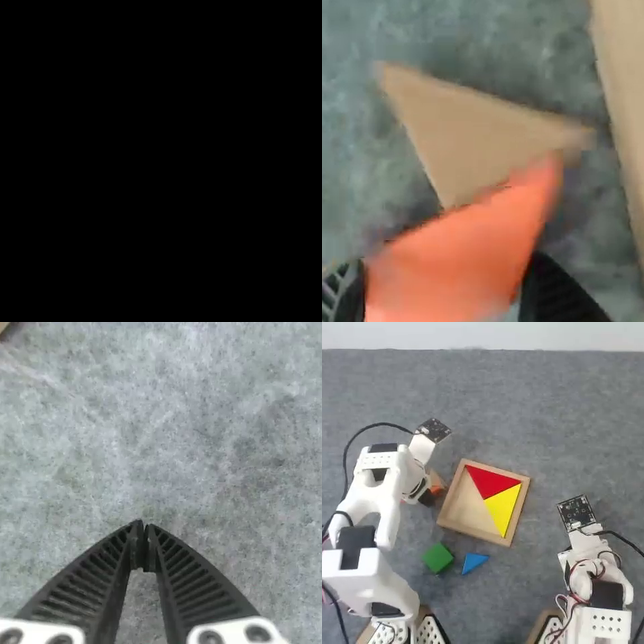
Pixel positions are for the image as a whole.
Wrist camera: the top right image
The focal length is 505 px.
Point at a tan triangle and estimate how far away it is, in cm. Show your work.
Pixel: (470, 131)
Edges: (452, 206), (487, 94)
Size in pixels = sqrt((487 - 452)**2 + (206 - 94)**2) = 117 px
Physical size ~ 2.6 cm
Depth = focal length * physical size / size in pixels = 505 * 2.6 / 117 = 11.2 cm
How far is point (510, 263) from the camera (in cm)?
11.3
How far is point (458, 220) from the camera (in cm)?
11.1
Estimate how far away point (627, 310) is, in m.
0.13
